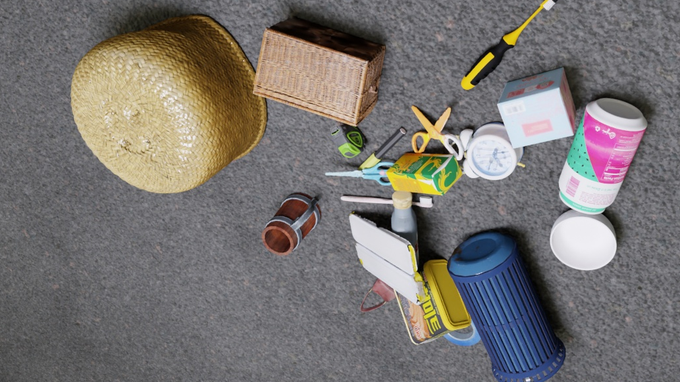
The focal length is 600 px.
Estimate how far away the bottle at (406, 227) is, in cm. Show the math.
Opposite edges: (412, 193), (417, 263)
Physical size ≈ 12.7 cm
Size in the image = √((417 - 412)² + (263 - 193)²) = 70 px
Depth = focal length · physical size / size in the image = 600 · 12.7 / 70 = 108.9 cm
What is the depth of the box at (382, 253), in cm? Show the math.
Opposite edges: (350, 214), (421, 302)
Physical size ≈ 20.7 cm
Size in the image = √((421 - 350)² + (302 - 214)²) = 113 px
Depth = focal length · physical size / size in the image = 600 · 20.7 / 113 = 109.9 cm
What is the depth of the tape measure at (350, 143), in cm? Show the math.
Opposite edges: (347, 124), (347, 158)
Physical size ≈ 5.9 cm
Size in the image = 158 - 124 = 34 px
Depth = focal length · physical size / size in the image = 600 · 5.9 / 34 = 104.1 cm
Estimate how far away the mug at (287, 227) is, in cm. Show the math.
Opposite edges: (316, 197), (269, 251)
Physical size ≈ 13.7 cm
Size in the image = √((316 - 269)² + (251 - 197)²) = 72 px
Depth = focal length · physical size / size in the image = 600 · 13.7 / 72 = 114.2 cm
